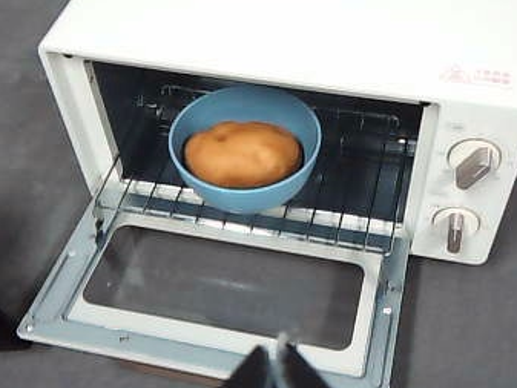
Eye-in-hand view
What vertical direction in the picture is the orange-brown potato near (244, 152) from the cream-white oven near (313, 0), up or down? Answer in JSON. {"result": "down"}
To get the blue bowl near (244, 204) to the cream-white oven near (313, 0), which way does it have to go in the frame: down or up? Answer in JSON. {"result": "up"}
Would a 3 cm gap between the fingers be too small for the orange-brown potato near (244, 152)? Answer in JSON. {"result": true}
